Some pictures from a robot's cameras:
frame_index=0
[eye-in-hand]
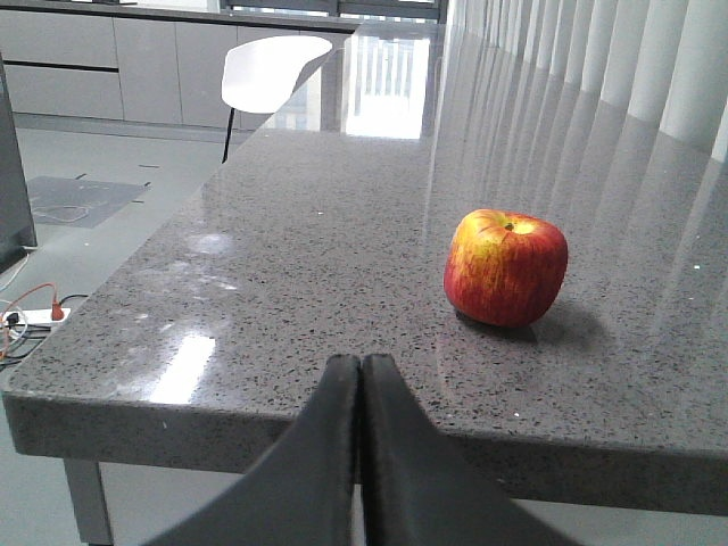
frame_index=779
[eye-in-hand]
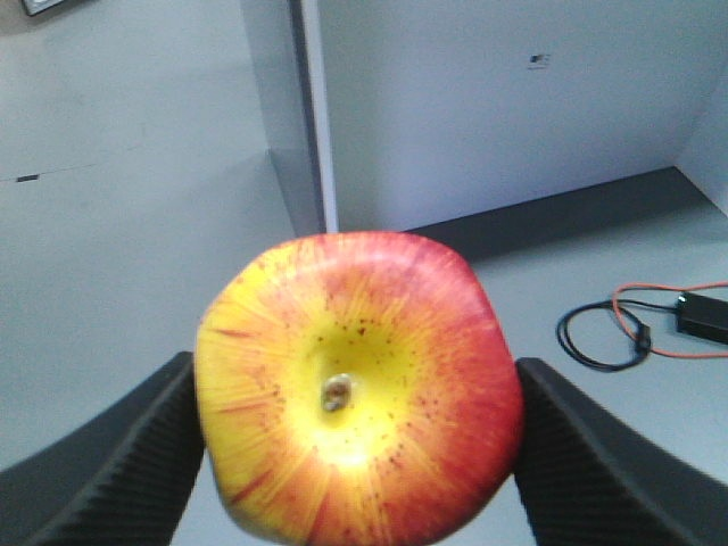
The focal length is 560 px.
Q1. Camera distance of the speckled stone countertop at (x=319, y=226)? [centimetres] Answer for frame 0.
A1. Its depth is about 48.9 cm.

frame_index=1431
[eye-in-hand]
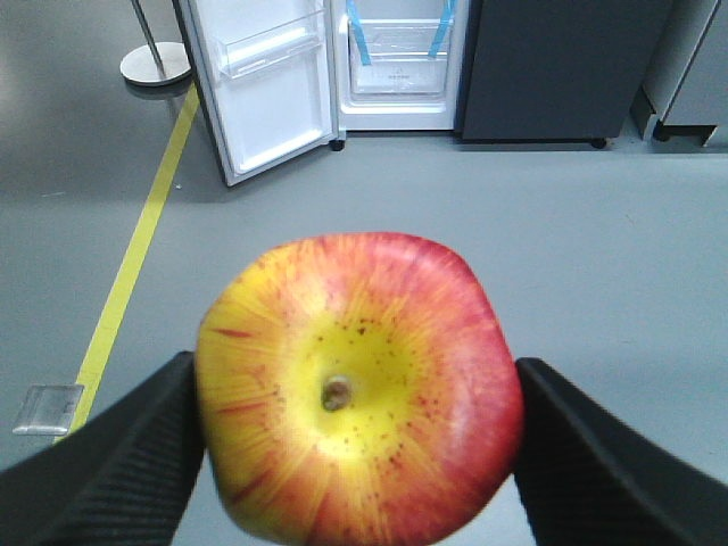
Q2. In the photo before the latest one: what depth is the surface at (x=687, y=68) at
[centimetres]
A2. Looks like 141.0 cm.

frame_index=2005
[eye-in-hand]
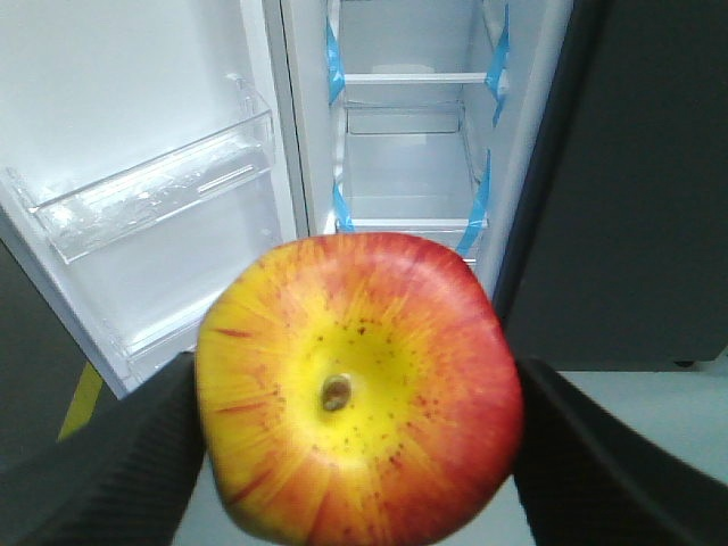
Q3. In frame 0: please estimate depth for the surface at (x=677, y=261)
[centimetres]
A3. Depth: 47.1 cm.

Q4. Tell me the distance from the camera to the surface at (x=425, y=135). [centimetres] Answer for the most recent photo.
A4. Roughly 131.4 cm.

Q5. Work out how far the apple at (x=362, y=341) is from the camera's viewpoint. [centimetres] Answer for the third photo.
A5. I'd estimate 10.4 cm.

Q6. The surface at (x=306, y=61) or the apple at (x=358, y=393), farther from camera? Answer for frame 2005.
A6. The surface at (x=306, y=61) is further.

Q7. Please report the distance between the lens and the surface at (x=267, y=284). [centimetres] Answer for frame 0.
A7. Roughly 38.4 cm.

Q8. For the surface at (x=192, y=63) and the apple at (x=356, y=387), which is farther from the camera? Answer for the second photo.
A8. That's the surface at (x=192, y=63).

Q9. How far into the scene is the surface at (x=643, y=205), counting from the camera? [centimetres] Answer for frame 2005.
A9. Roughly 87.8 cm from the viewpoint.

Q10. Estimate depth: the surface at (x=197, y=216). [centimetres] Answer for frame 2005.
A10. 76.3 cm or so.

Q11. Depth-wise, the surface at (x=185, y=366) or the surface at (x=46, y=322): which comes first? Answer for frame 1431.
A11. The surface at (x=185, y=366) is in front.

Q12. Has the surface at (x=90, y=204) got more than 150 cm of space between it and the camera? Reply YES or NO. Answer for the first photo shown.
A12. YES

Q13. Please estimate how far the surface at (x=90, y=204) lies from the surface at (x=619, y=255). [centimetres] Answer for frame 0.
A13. ~283.9 cm

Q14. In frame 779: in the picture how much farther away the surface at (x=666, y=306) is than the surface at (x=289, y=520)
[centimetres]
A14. The surface at (x=666, y=306) is 125.9 cm farther back.

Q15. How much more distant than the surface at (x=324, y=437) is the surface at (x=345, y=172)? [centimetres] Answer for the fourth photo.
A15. That's about 108.5 cm.

